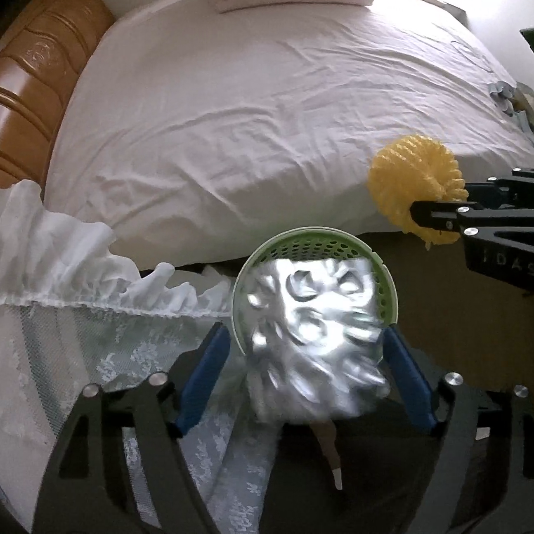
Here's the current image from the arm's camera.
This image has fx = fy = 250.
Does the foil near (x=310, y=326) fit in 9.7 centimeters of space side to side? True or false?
True
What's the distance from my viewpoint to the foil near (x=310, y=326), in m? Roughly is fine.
Roughly 0.10 meters
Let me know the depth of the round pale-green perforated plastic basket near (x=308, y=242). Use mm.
Roughly 436 millimeters
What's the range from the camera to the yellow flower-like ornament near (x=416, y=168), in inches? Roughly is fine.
Roughly 5 inches
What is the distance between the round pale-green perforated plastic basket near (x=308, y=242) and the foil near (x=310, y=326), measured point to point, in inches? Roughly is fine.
Roughly 14 inches
